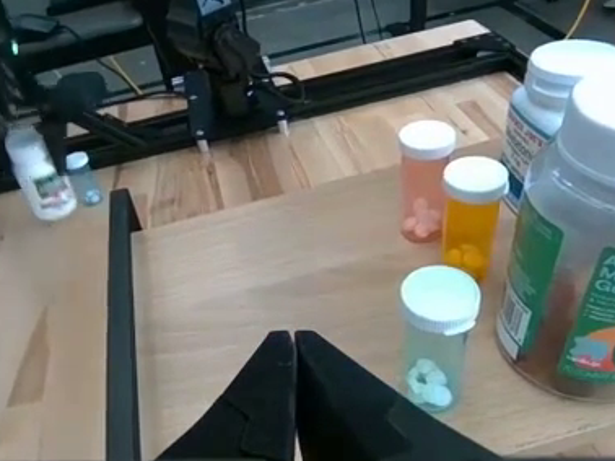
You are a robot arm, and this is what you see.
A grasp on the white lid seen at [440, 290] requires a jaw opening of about 2.6 cm.
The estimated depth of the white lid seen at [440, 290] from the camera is 18.3 cm.
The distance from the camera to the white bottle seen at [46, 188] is 54.0 cm.
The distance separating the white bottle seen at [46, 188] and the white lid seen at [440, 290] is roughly 45.9 cm.
